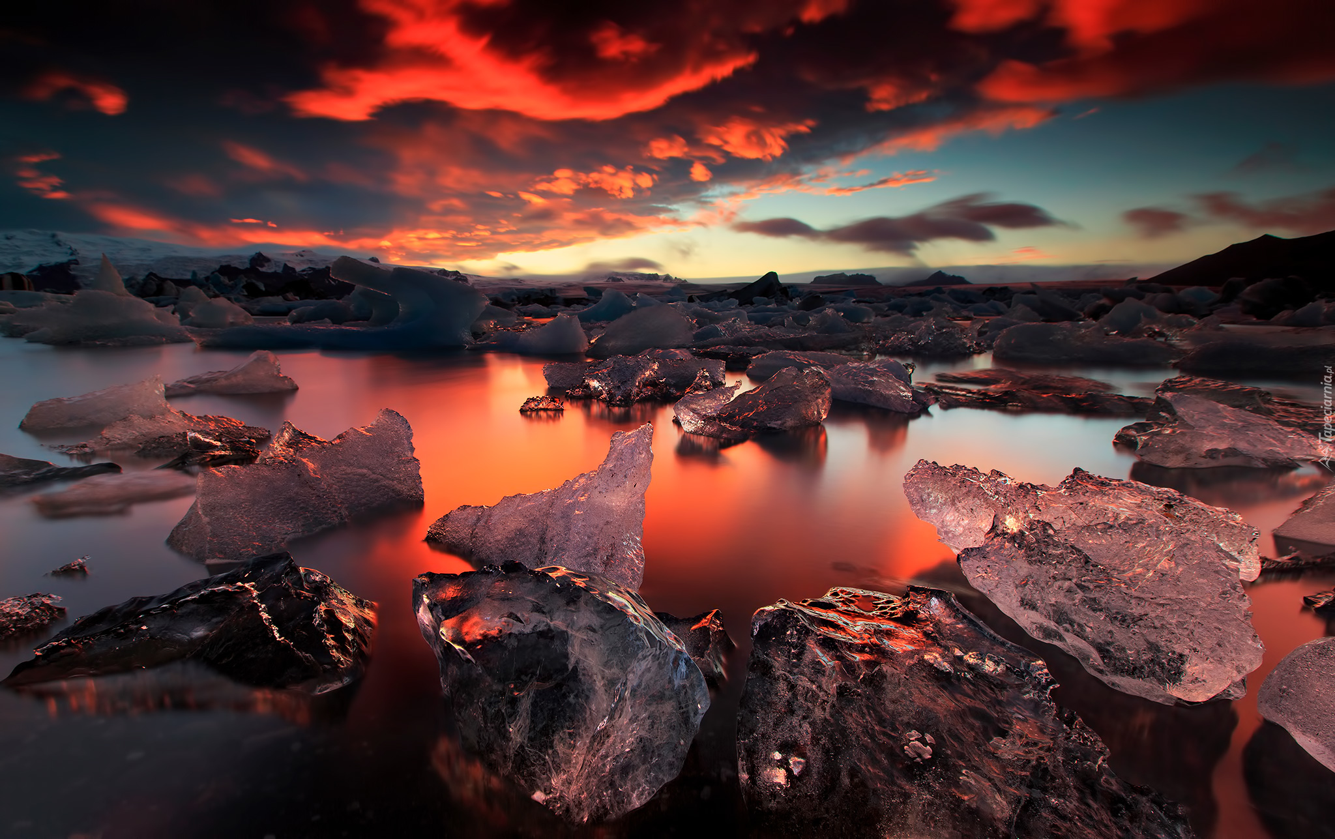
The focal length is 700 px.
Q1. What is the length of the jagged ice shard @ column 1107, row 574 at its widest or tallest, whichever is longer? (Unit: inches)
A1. ~33.9in.

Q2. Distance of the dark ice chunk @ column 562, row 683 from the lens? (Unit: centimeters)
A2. ~122.5cm.

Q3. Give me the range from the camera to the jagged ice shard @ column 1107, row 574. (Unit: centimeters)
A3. ~149.6cm.

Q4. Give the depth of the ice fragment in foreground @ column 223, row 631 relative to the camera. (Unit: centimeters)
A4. ~146.0cm.

